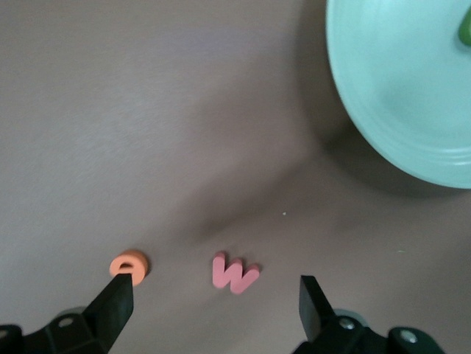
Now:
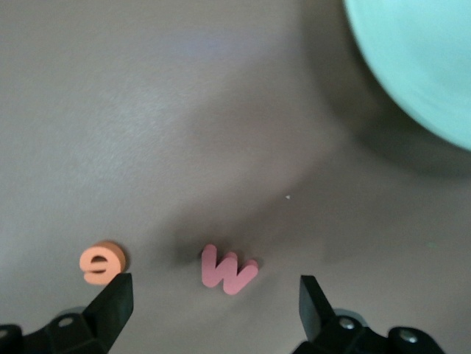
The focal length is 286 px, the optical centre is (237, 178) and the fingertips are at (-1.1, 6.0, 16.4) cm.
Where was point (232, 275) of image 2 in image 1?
[238, 278]
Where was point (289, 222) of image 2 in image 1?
[284, 233]
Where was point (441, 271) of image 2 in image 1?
[409, 274]
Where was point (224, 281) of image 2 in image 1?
[231, 283]
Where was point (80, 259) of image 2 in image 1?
[110, 266]
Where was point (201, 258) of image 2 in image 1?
[212, 263]
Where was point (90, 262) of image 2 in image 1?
[119, 268]
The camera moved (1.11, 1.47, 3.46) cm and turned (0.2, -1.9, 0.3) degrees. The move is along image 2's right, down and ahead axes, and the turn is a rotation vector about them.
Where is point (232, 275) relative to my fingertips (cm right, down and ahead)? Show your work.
Match in image 1: (238, 278)
Lens distortion: small
Without the rotation = (238, 278) rotated by (-0.2, 1.9, -0.3) degrees = (248, 279)
Shift in x = 248 - 232 = 16 px
Pixels from centre = 248 - 237 = 11 px
Depth = (focal length * move right - pixels from centre * move ahead) / shift = (286 * 1.11 - 11 * 3.46) / 16 = (317.46 - 38.06) / 16 = 279.4 / 16 = 17.5 cm
Right of the camera = (x - centre x) * depth / focal length = (232 - 237) * 17.5 / 286 = -0.3 cm
Down from the camera = (y - centre y) * depth / focal length = (275 - 178) * 17.5 / 286 = 5.9 cm
From the fingertips = (right, down, depth) - fingertips = (-0.3, 5.9, 17.5) - (-1.1, 6.0, 16.4) = (0.8, -0.1, 1.1) cm
Is that point where the fingertips would close? maybe
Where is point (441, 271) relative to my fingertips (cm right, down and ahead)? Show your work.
Match in image 1: (409, 274)
Lens distortion: small
Without the rotation = (409, 274) rotated by (-0.2, 1.9, -0.3) degrees = (423, 276)
Shift in x = 423 - 441 = -18 px
Pixels from centre = 423 - 237 = 186 px
Depth = (focal length * move right - pixels from centre * move ahead) / shift = (286 * 1.11 - 186 * 3.46) / (-18) = (317.46 - 643.56) / (-18) = -326.1 / (-18) = 18.1 cm
Right of the camera: about 13.1 cm
Down from the camera: about 6.0 cm
From the fingertips = (right, down, depth) - fingertips = (13.1, 6.0, 18.1) - (-1.1, 6.0, 16.4) = (14.2, 0.0, 1.7) cm
Is that point where the fingertips would close? no
